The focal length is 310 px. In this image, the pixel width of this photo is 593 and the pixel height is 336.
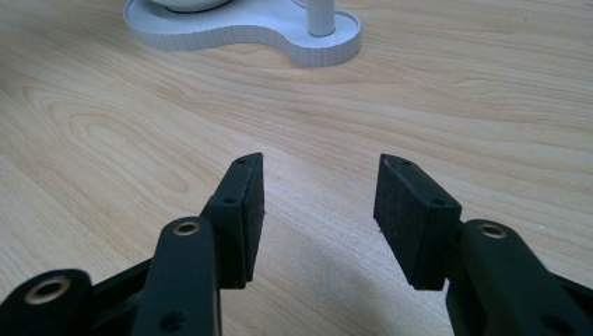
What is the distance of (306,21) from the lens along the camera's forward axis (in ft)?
0.781

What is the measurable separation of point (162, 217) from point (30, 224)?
7.4 cm

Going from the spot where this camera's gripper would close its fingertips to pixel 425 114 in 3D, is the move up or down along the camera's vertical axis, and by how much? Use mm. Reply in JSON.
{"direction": "up", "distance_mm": 38}

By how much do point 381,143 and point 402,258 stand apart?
0.313ft

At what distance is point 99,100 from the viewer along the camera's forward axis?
0.225 meters

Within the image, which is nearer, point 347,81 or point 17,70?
point 347,81

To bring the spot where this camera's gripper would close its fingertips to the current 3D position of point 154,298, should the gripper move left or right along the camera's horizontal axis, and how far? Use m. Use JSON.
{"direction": "left", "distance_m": 0.032}

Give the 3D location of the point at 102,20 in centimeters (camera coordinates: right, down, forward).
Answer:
(-20.4, -15.5, 31.8)

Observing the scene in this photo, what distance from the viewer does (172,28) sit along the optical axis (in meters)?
0.258

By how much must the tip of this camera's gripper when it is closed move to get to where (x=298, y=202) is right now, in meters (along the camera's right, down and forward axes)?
(-0.008, 0.011, 0.039)

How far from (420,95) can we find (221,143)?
12.7cm

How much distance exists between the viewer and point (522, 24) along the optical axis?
23.1 centimetres

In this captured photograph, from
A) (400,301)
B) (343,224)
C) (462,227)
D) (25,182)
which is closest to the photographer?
(462,227)

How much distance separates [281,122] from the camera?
0.189 m

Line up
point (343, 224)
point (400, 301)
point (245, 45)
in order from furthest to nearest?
point (245, 45)
point (343, 224)
point (400, 301)

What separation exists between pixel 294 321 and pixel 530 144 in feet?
0.489

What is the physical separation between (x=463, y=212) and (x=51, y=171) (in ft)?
0.755

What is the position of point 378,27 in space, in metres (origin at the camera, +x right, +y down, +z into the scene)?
(0.068, -0.116, 0.250)

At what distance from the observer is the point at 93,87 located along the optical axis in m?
0.237

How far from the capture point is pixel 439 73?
20.3 cm

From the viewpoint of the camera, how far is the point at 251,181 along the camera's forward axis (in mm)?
87

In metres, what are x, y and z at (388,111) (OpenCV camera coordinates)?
(0.056, -0.034, 0.186)

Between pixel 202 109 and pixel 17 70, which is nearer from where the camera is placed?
pixel 202 109

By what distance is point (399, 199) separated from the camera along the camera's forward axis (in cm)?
8.6

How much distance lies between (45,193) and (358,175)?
0.176 m

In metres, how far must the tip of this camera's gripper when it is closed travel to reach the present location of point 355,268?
0.042

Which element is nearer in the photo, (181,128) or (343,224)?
(343,224)
